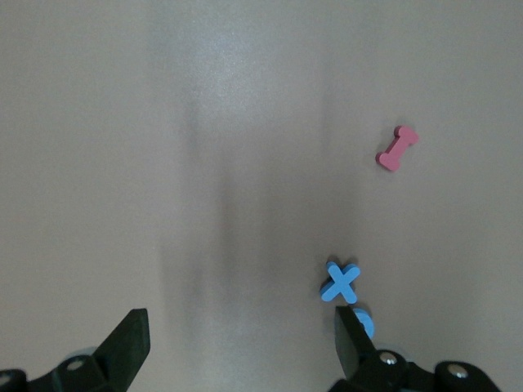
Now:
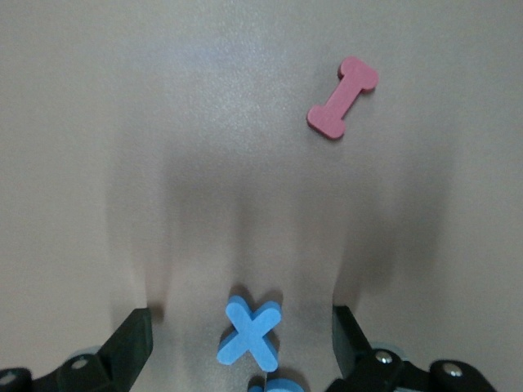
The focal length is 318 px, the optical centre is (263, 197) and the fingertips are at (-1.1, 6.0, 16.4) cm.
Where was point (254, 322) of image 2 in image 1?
[344, 276]
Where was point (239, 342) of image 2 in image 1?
[335, 288]
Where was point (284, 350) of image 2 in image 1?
[359, 292]
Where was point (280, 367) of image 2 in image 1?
[357, 301]
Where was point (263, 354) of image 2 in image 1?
[349, 293]
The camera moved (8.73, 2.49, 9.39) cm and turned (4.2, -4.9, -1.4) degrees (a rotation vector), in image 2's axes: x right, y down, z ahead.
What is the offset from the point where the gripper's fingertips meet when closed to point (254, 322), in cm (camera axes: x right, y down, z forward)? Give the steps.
Match in image 1: (344, 276)
Lens distortion: small
Corrected for the turn = (344, 276) rotated by (-4.2, 4.9, 1.4) degrees = (373, 306)
Shift in x = 373 − 254 = 119 px
Pixels from centre = 373 − 263 = 110 px
Depth = (focal length × move right − pixels from centre × move ahead) / shift = (318 × 8.73 − 110 × 9.39) / 119 = (2776.14 − 1032.9) / 119 = 1743.24 / 119 = 14.6 cm
Right of the camera = (x − centre x) × depth / focal length = (254 − 263) × 14.6 / 318 = -0.4 cm
Down from the camera = (y − centre y) × depth / focal length = (322 − 197) × 14.6 / 318 = 5.7 cm
Offset = (right, down, depth) − fingertips = (-0.4, 5.7, 14.6) − (-1.1, 6.0, 16.4) = (0.7, -0.3, -1.8) cm
Would the fingertips close on that exact spot? yes
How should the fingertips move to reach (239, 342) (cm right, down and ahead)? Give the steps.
Match in image 1: (335, 288)
Lens distortion: small
Corrected for the turn = (335, 288) rotated by (-4.2, 4.9, 1.4) degrees = (364, 318)
Shift in x = 364 − 239 = 125 px
Pixels from centre = 364 − 263 = 101 px
Depth = (focal length × move right − pixels from centre × move ahead) / shift = (318 × 8.73 − 101 × 9.39) / 125 = (2776.14 − 948.39) / 125 = 1827.75 / 125 = 14.6 cm
Right of the camera = (x − centre x) × depth / focal length = (239 − 263) × 14.6 / 318 = -1.1 cm
Down from the camera = (y − centre y) × depth / focal length = (342 − 197) × 14.6 / 318 = 6.7 cm
Offset = (right, down, depth) − fingertips = (-1.1, 6.7, 14.6) − (-1.1, 6.0, 16.4) = (0.0, 0.7, -1.8) cm
Would the fingertips close on that exact spot? yes
